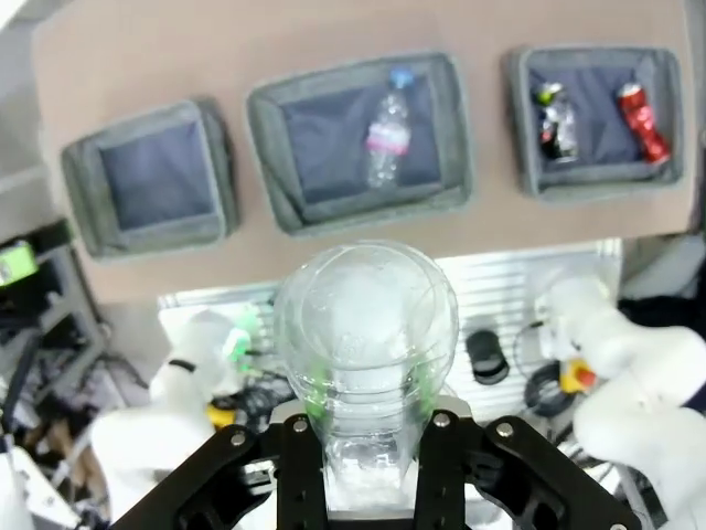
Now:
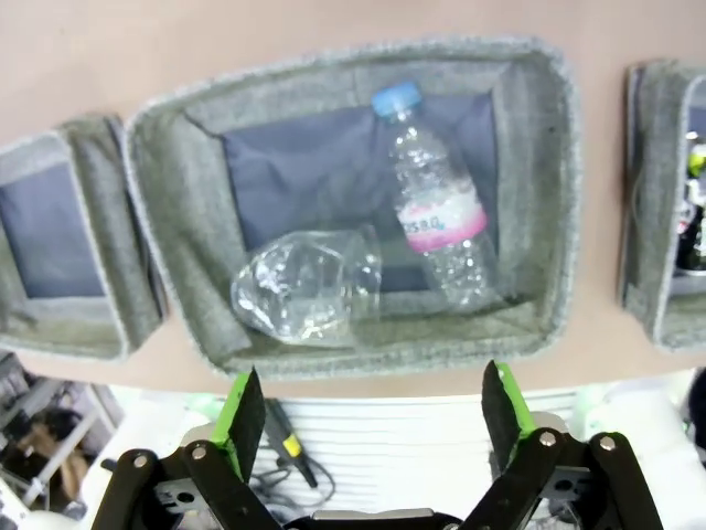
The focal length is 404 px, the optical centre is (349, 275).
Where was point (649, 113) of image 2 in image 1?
[511, 76]
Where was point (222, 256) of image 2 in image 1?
[284, 174]
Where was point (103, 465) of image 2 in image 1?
[172, 363]
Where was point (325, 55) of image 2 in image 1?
[345, 63]
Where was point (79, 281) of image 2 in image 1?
[173, 207]
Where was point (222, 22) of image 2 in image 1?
[280, 45]
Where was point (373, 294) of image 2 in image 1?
[371, 187]
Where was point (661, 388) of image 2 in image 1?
[590, 278]
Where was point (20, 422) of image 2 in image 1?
[52, 400]
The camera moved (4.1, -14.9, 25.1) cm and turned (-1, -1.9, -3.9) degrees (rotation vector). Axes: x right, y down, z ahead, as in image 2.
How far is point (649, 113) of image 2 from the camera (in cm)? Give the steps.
In image 1: (511, 76)
Lens distortion: too large to triangulate
Estimated depth ≈ 21.7 cm
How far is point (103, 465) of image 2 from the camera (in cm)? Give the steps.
In image 1: (172, 363)
Lens distortion: too large to triangulate
Estimated depth ≈ 47.8 cm
